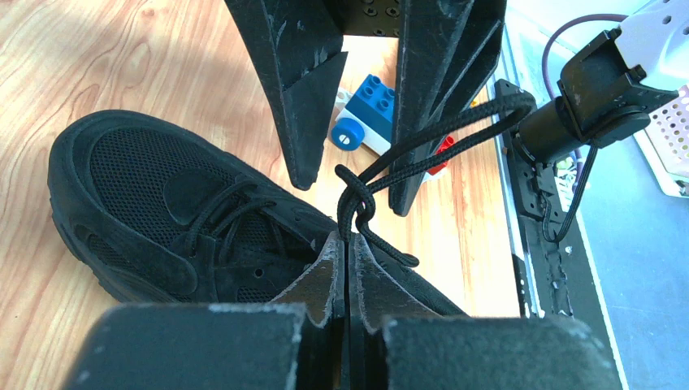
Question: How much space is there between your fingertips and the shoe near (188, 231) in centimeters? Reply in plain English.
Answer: It measures 7.1cm.

